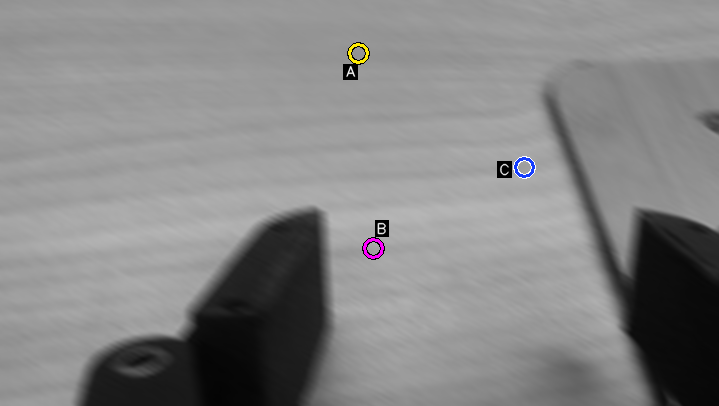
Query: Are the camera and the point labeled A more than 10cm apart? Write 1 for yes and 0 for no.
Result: 1
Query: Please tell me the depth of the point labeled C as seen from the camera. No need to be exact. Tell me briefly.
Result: Looks like 14cm.
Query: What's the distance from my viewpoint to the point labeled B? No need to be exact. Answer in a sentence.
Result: Its depth is about 12cm.
